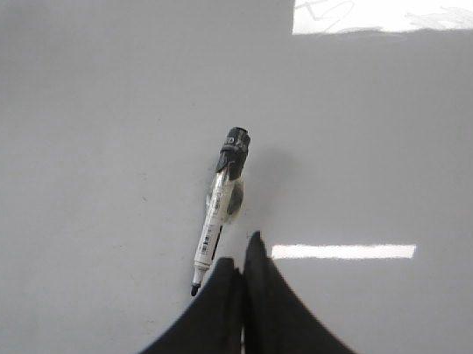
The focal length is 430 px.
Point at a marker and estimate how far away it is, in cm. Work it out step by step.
Position in the image: (218, 214)
Endpoints: (205, 208), (234, 216)
Span in pixels = √((234 − 205)² + (216 − 208)²) = 30 px
Actual span ≈ 2.5 cm
Depth = focal length × actual span ÷ span in pixels = 430 × 2.5 ÷ 30 = 35.8 cm
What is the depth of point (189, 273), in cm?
35.4
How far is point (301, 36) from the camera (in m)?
0.398
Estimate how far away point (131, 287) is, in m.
0.351
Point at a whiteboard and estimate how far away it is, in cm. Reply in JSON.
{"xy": [81, 157], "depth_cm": 37.4}
